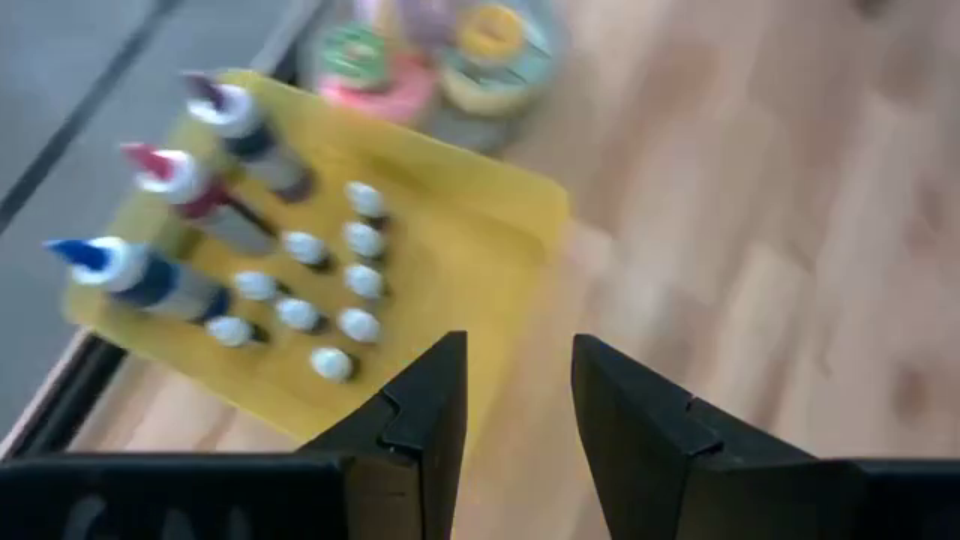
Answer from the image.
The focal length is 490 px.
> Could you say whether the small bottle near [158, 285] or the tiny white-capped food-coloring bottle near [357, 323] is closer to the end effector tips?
the tiny white-capped food-coloring bottle
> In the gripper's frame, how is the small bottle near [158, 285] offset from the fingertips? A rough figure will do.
19 cm to the left; 4 cm down; 16 cm forward
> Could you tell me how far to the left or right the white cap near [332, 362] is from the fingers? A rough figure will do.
10 cm to the left
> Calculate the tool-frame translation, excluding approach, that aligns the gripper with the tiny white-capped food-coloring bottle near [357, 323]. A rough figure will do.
9 cm to the left; 7 cm down
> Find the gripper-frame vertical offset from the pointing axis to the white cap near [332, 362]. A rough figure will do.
9 cm down
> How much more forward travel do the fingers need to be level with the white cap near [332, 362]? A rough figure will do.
15 cm
